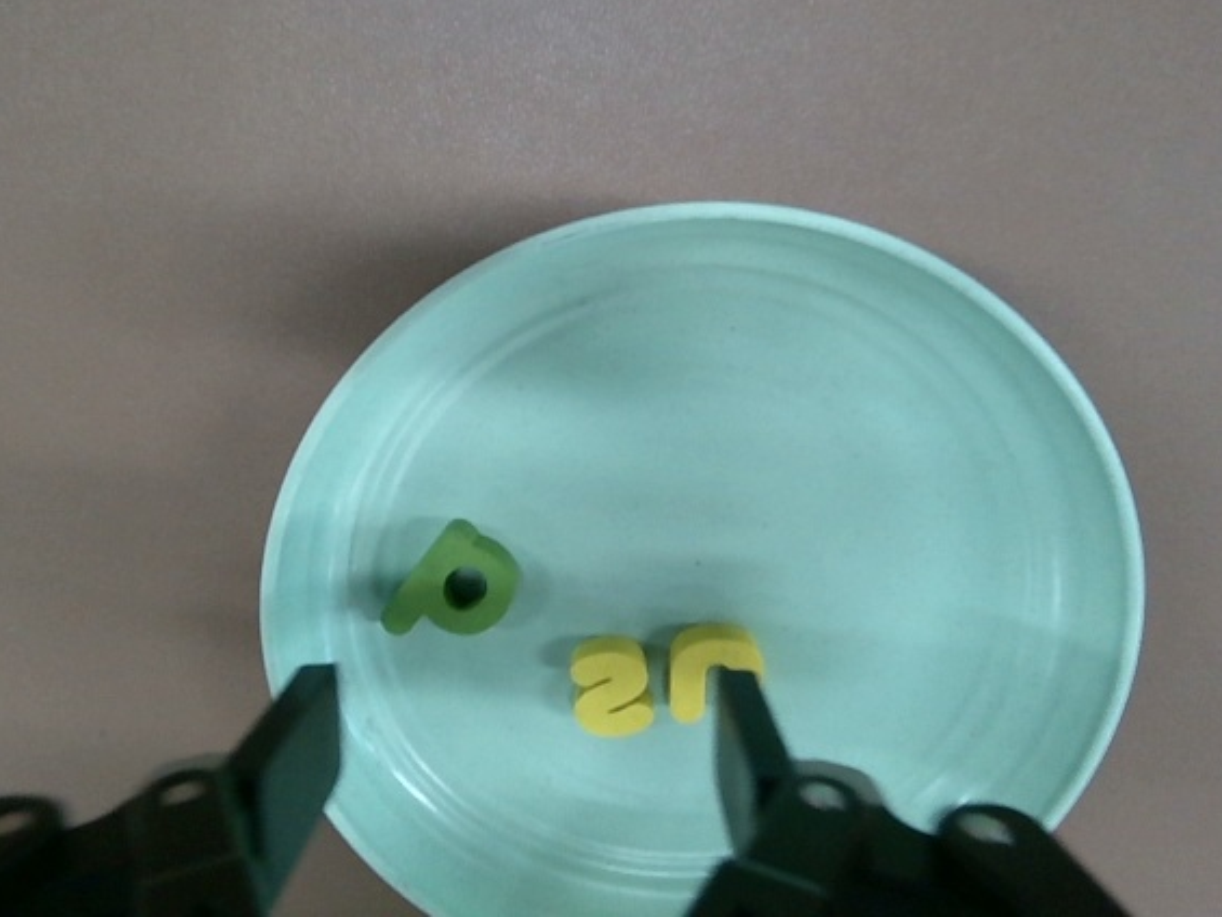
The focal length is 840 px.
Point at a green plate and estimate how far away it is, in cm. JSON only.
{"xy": [760, 418], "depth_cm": 19.6}
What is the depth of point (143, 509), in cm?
20.8
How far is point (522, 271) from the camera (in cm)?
17.3
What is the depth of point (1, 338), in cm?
19.8
